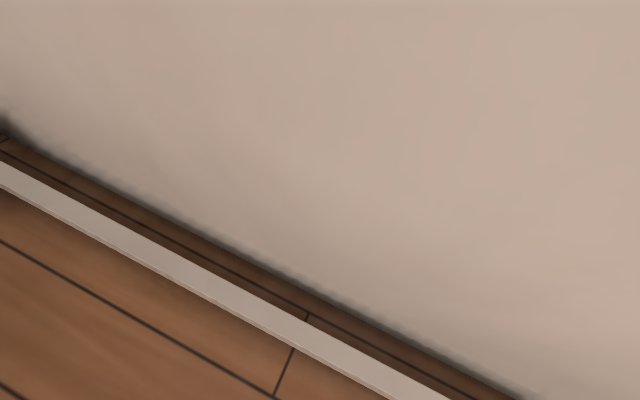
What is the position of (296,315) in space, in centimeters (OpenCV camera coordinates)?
(-4.2, 20.9, 42.3)

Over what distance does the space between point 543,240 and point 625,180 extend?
0.05 metres

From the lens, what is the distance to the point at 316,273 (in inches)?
13.68

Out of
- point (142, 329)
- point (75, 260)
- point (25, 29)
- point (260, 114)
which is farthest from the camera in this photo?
point (75, 260)

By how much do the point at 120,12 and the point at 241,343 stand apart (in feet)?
1.40

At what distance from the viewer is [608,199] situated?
108 millimetres

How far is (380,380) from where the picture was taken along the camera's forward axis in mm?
316

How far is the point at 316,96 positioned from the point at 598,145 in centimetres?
12.5

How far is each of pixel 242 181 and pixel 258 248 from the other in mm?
169

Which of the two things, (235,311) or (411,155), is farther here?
(235,311)

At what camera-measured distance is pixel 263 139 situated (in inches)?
6.90

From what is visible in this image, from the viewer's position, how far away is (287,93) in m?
0.14

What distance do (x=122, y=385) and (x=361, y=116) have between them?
0.48 metres

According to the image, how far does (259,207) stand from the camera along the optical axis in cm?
26.2

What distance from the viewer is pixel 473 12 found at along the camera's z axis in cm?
8.1

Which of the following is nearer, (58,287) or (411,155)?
(411,155)

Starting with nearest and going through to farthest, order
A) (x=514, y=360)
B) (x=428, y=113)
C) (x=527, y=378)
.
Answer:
(x=428, y=113)
(x=514, y=360)
(x=527, y=378)

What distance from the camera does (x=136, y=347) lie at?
0.36 meters

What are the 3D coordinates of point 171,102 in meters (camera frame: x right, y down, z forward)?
(-0.119, -0.078, 0.188)

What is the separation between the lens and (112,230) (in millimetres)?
363

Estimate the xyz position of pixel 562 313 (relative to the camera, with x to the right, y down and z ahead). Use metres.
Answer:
(0.189, 0.088, 0.182)

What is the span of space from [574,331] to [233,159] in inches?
12.73
